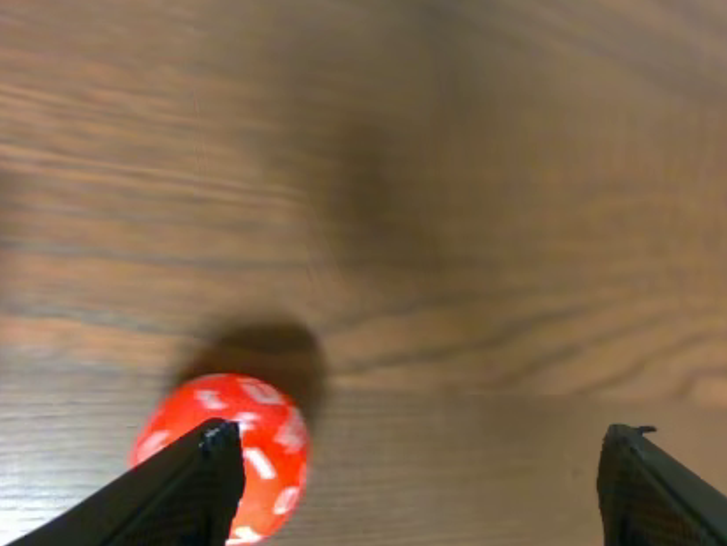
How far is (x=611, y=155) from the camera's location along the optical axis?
1.045 ft

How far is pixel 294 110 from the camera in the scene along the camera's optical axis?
272 millimetres

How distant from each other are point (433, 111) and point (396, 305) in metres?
0.102

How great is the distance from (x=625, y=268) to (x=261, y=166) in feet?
0.684

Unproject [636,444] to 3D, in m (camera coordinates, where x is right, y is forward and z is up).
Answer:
(0.040, 0.080, -0.025)

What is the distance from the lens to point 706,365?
327mm

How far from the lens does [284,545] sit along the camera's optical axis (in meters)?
0.258

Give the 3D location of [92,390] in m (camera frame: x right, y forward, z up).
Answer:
(-0.109, 0.243, -0.047)

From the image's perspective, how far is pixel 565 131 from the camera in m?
0.312

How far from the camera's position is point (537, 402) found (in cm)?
29.5

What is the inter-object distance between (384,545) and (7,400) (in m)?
0.171

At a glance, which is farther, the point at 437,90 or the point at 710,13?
the point at 710,13

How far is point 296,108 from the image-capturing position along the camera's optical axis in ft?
0.893

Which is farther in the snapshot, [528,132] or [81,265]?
[528,132]

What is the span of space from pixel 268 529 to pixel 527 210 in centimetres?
19.8

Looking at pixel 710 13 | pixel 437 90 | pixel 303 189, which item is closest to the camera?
pixel 303 189

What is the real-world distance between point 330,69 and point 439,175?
0.075 m

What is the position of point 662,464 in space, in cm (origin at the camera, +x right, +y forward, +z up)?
(4.0, 7.4, -2.6)

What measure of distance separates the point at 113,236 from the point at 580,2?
28.1 centimetres

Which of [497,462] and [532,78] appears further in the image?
[532,78]

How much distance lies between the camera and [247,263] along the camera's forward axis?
0.860ft

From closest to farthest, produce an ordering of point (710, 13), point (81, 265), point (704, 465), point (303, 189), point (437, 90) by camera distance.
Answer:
point (81, 265) → point (303, 189) → point (437, 90) → point (704, 465) → point (710, 13)

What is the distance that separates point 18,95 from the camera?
0.243 meters
